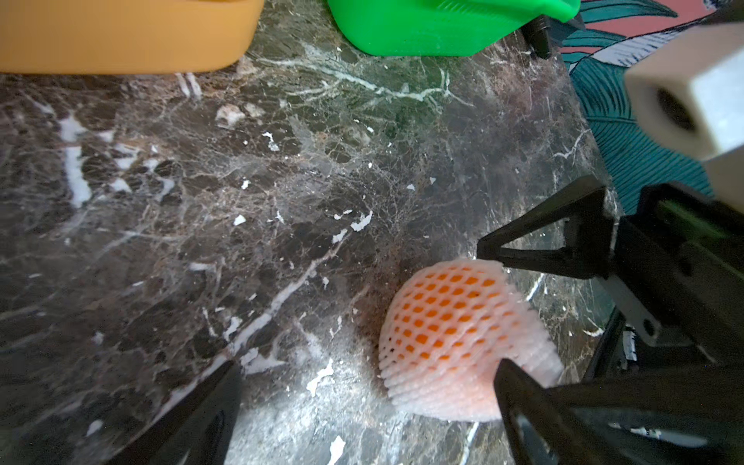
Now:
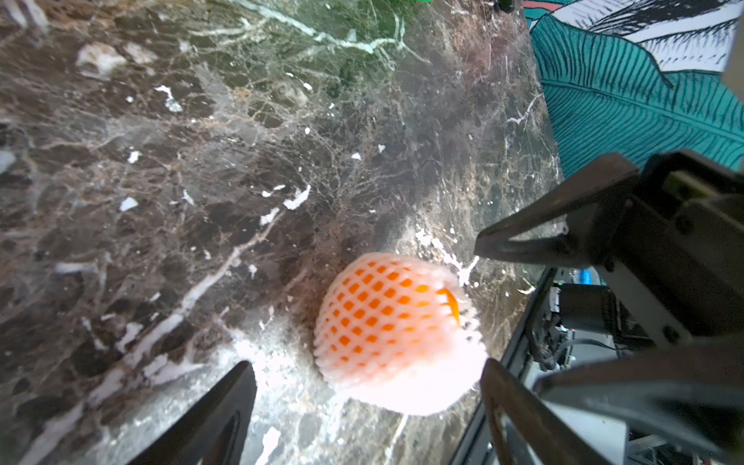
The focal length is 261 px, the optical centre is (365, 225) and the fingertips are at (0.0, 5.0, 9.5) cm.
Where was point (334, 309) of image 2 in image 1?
[398, 319]
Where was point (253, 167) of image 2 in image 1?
[328, 195]
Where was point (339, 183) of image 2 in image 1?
[396, 209]
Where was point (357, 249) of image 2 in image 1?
[413, 271]
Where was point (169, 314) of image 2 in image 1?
[262, 313]
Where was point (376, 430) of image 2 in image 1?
[435, 461]
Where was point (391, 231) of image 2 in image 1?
[444, 256]
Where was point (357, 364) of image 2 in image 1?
[427, 368]
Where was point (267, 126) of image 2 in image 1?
[339, 161]
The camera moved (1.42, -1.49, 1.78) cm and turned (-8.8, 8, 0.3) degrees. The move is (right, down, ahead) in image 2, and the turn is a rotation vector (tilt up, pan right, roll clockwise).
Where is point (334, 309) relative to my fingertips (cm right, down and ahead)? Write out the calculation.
In image 1: (398, 319)
Lens distortion: small
Without the rotation = (398, 319) rotated by (8.8, -8, -0.3) degrees = (361, 275)
Shift in y = 275 − 309 = -34 px
Pixels from centre = 275 − 225 = 50 px
Depth = (focal length × move down − pixels from centre × move ahead) / shift = (261 × (-1.49) − 50 × 1.78) / (-34) = (-388.89 − 89) / (-34) = -477.89 / (-34) = 14.1 cm
Right of the camera ≈ -1.7 cm
Down from the camera ≈ 4.3 cm
From the fingertips = (right, down, depth) − fingertips = (-1.7, 4.3, 14.1) − (0.0, 5.0, 9.5) = (-1.7, -0.7, 4.6) cm
If I closed now, would that point be between the fingertips? no
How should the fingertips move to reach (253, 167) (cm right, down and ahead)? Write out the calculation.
In image 1: (328, 195)
Lens distortion: small
Without the rotation = (328, 195) rotated by (8.8, -8, -0.3) degrees = (288, 152)
Shift in x = 288 − 253 = 35 px
Pixels from centre = 288 − 365 = -77 px
Depth = (focal length × move right − pixels from centre × move ahead) / shift = (261 × 1.42 − (-77) × 1.78) / 35 = (370.62 − (-137.06)) / 35 = 507.68 / 35 = 14.5 cm
Right of the camera ≈ -6.2 cm
Down from the camera ≈ -3.0 cm
From the fingertips = (right, down, depth) − fingertips = (-6.2, -3.0, 14.5) − (0.0, 5.0, 9.5) = (-6.2, -8.0, 5.0) cm
If I closed now, would that point be between the fingertips? no
